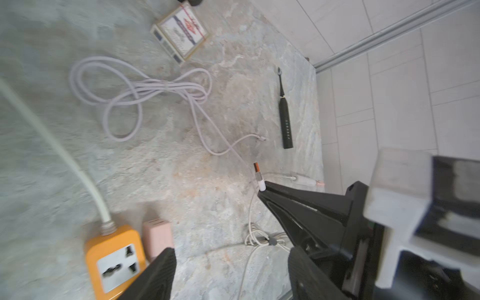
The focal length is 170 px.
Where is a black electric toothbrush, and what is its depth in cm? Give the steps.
Location: (285, 126)
Edges: (278, 67), (288, 148)
Span in pixels = sqrt((288 - 278)^2 + (148 - 67)^2) = 82 px
Actual span: about 21.8 cm
Distance = focal length * actual span / span in pixels = 170 * 21.8 / 82 = 45.2 cm
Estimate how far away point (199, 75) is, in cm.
30.1
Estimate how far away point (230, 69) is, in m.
0.355
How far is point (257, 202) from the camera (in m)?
0.377
